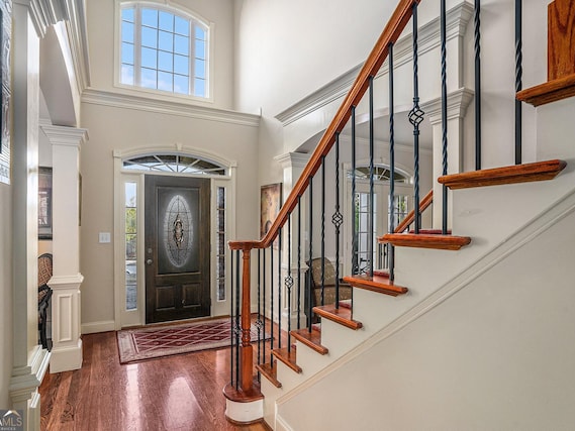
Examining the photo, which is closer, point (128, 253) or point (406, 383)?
point (406, 383)

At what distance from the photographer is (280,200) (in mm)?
4569

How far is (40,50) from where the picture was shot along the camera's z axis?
2154 millimetres

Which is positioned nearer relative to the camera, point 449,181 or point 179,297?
point 449,181

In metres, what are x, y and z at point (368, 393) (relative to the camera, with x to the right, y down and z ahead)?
(0.36, 0.79, 1.51)

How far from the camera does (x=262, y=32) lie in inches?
196

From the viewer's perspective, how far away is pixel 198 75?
562 cm

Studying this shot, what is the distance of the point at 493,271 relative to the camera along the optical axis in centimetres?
106

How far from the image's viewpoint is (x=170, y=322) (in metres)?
4.65

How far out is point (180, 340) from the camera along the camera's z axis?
395 centimetres

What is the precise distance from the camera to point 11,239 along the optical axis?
1127mm

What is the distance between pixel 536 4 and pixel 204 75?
4.75 m

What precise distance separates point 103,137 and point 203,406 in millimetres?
3478

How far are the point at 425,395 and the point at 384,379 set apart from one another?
0.20 meters

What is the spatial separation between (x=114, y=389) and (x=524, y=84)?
3.73 metres

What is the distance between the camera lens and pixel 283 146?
15.0 feet

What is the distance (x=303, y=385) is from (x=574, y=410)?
1286 millimetres

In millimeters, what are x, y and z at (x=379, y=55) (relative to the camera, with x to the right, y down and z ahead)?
(403, -705, 1495)

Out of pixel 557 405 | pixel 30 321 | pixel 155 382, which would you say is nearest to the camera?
pixel 557 405

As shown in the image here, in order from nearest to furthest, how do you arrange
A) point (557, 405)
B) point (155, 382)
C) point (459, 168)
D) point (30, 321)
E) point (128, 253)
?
point (557, 405), point (30, 321), point (459, 168), point (155, 382), point (128, 253)

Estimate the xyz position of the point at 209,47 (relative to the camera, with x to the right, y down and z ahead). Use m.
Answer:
(-1.31, -2.82, 5.69)

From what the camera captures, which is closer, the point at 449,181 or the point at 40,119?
the point at 449,181

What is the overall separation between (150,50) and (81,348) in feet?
14.2
